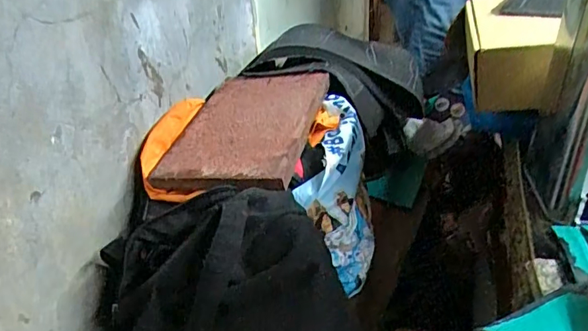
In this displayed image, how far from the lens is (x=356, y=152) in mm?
679

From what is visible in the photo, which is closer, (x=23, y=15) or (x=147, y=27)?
(x=23, y=15)

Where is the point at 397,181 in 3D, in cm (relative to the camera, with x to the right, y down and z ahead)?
(18.7, 2.9, 88.9)

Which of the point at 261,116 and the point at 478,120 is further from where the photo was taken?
the point at 261,116

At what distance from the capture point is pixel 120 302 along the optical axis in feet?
1.814

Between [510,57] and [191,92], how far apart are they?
1.531ft

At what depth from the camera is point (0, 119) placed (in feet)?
1.503

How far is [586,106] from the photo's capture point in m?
0.406

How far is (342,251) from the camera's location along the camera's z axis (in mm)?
632

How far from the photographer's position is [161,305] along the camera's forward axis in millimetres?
529

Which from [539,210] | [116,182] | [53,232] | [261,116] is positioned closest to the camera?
[539,210]

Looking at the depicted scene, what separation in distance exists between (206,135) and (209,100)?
0.095m

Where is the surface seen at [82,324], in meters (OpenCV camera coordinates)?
(-0.252, 0.189, 0.586)

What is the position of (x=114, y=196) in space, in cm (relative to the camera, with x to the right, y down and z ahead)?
(-22.7, 3.9, 62.2)

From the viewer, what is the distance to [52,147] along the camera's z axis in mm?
529

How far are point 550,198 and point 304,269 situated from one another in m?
0.244

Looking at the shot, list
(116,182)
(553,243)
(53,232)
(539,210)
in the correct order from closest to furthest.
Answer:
(553,243)
(539,210)
(53,232)
(116,182)

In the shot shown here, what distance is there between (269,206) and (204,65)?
400mm

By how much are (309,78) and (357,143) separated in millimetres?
149

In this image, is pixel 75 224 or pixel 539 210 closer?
pixel 539 210

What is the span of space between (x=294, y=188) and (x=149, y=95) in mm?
239

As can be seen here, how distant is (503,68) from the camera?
515 millimetres

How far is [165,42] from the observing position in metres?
0.664
